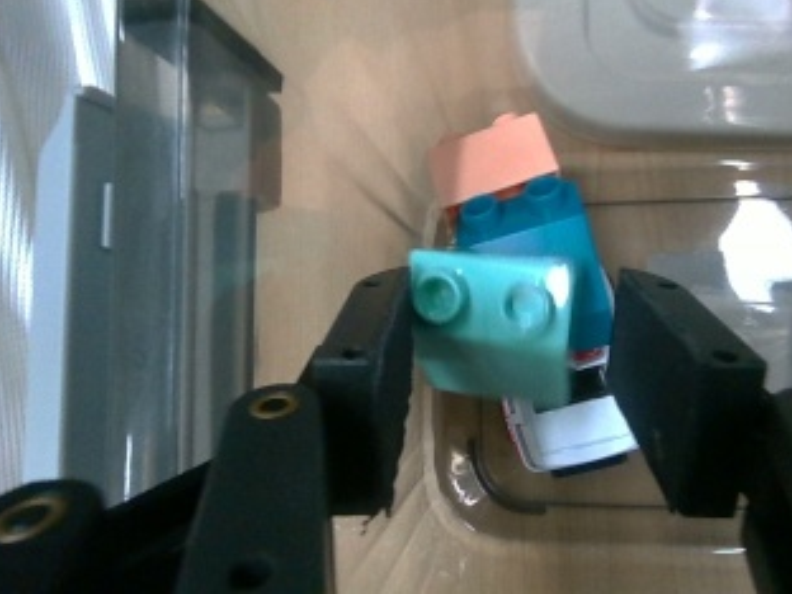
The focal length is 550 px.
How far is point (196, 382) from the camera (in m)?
0.076
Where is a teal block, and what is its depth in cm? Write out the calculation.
Position in the image: (491, 300)
Edges: (487, 395), (491, 258)
Span in the image = √((491 - 487)² + (395 - 258)²) = 137 px
Actual span ≈ 3.0 cm
Depth = focal length · actual span / span in the image = 550 · 3.0 / 137 = 12.0 cm
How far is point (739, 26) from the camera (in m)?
0.180
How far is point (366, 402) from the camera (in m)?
0.071
